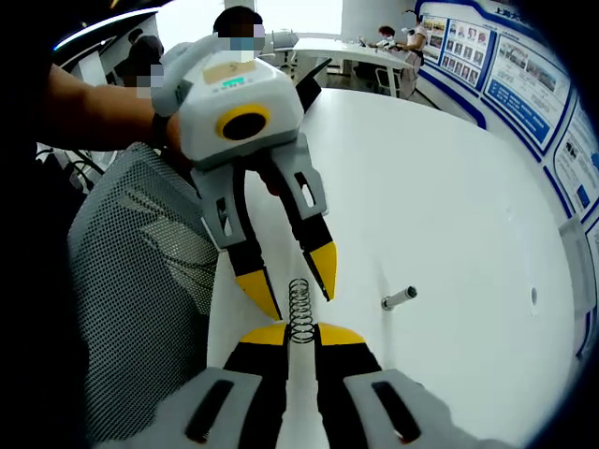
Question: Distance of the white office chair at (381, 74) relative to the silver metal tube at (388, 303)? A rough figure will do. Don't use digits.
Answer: two hundred thirty-three centimetres

